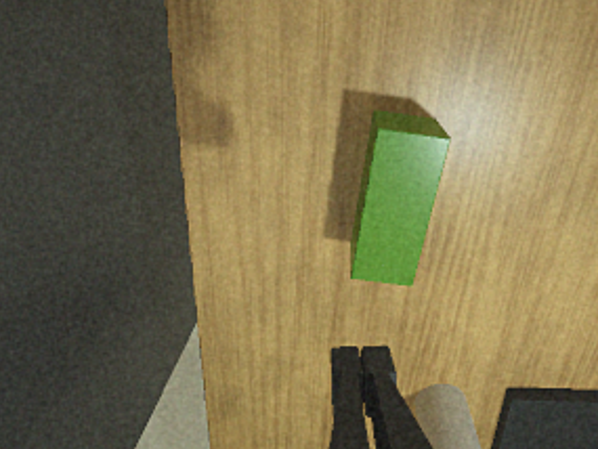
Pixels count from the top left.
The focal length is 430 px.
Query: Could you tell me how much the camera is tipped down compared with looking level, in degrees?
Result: roughly 63 deg
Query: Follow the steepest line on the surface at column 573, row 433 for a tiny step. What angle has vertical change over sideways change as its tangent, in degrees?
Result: roughly 0 deg
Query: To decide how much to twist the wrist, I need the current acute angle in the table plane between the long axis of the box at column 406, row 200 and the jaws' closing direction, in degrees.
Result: roughly 82 deg
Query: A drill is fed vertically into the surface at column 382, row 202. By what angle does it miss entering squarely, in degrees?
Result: roughly 0 deg
